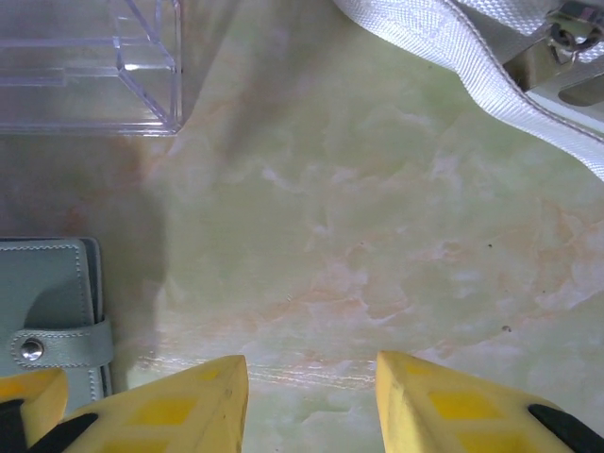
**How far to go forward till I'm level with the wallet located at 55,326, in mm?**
73 millimetres

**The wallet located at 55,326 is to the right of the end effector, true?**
no

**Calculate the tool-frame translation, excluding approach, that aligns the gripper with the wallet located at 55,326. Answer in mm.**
left: 124 millimetres, down: 47 millimetres

